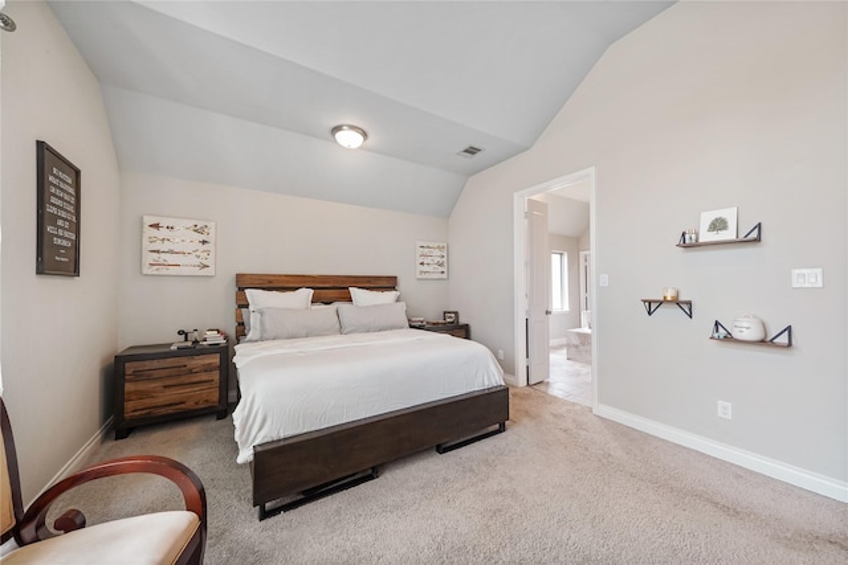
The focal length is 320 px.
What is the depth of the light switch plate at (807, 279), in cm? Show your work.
Opposite edges: (791, 278), (823, 278)
True size ~ 19.0 cm
Size in pixels = 823 - 791 = 32 px
Depth = focal length * true size / size in pixels = 320 * 19.0 / 32 = 190.0 cm
